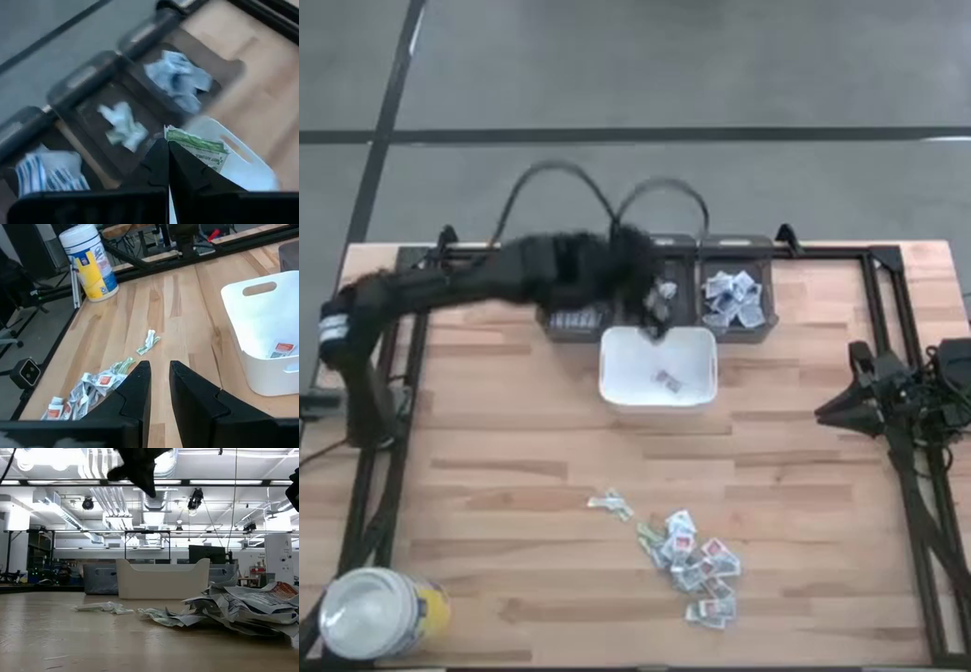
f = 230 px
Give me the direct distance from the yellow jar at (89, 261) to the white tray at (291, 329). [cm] Close to 51.6 cm.
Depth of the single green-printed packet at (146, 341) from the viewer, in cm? Depth: 48.3 cm.
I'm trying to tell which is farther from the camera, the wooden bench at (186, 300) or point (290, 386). the wooden bench at (186, 300)
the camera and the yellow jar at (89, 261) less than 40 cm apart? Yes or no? no
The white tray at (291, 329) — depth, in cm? I'd estimate 39.5 cm.
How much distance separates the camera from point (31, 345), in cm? 241.3 cm or so.
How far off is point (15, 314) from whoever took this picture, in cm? Looks like 312.3 cm.
